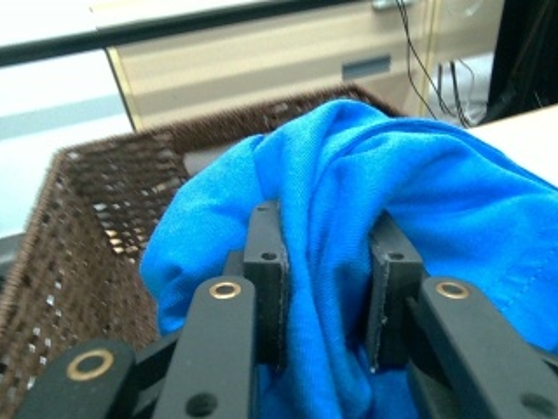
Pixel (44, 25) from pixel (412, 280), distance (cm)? 125.9 centimetres
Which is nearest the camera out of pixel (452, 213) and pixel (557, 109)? Pixel (452, 213)
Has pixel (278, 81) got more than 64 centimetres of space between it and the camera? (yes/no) Yes
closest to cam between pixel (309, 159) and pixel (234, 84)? Pixel (309, 159)
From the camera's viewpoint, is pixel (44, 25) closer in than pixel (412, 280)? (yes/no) No
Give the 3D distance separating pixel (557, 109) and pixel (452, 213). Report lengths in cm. 56.9 centimetres
